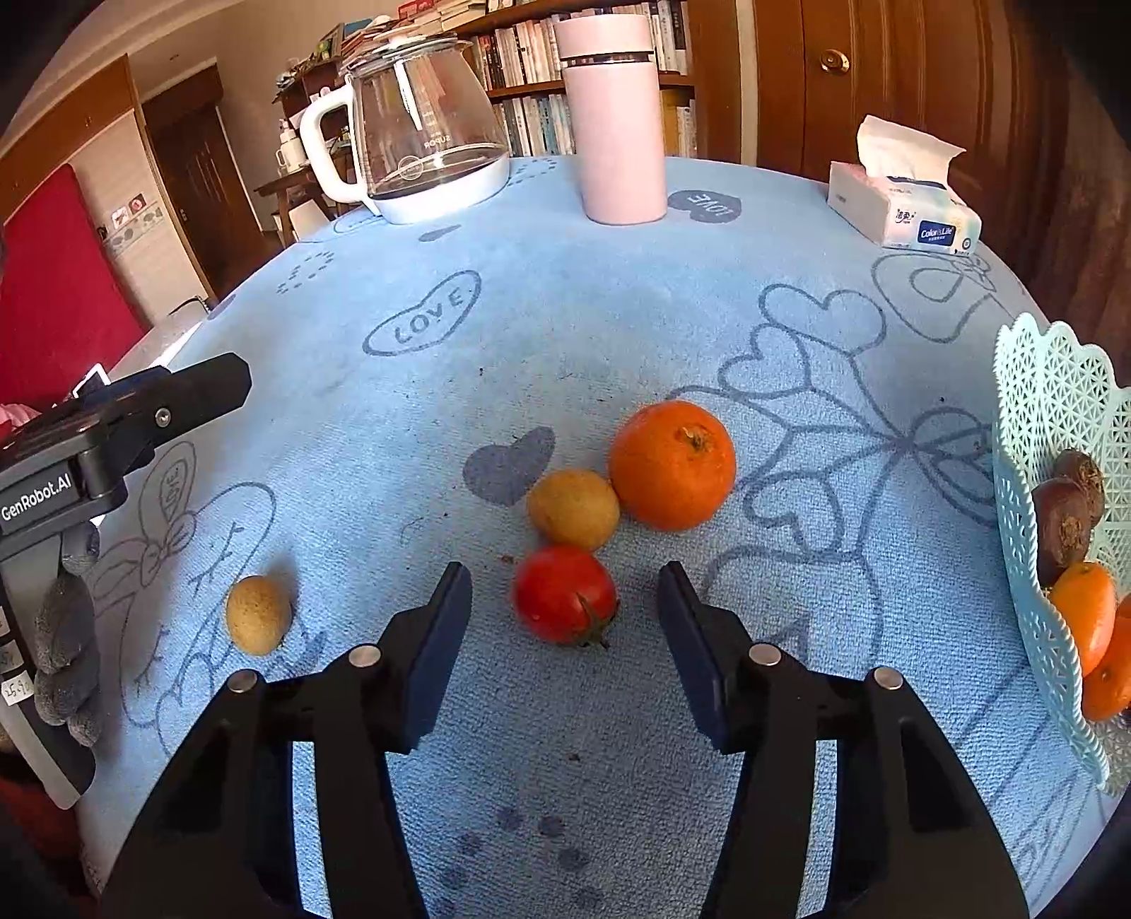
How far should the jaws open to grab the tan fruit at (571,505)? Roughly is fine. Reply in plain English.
My estimate is 3 cm.

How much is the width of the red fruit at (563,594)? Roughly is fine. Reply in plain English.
Probably around 3 cm.

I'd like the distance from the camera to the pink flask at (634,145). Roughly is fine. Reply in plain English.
23 cm, roughly.

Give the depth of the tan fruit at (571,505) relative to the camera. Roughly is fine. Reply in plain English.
It's roughly 12 cm from the lens.

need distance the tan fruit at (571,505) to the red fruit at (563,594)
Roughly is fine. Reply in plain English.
My estimate is 3 cm.

